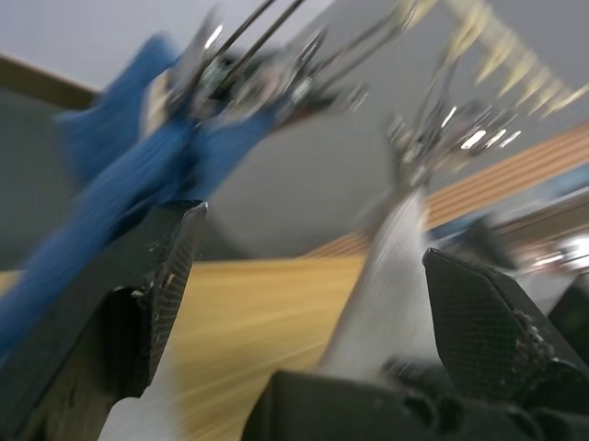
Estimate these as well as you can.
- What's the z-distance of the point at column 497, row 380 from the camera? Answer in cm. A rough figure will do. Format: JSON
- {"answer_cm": 7}
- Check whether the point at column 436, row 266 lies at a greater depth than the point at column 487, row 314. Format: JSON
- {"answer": true}
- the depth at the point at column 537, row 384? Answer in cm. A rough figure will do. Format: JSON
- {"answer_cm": 6}
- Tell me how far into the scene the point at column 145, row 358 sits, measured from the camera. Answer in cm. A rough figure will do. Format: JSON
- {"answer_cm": 7}
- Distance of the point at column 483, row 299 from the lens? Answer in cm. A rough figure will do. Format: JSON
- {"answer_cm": 8}
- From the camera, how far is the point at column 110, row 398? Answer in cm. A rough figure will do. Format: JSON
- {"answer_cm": 7}
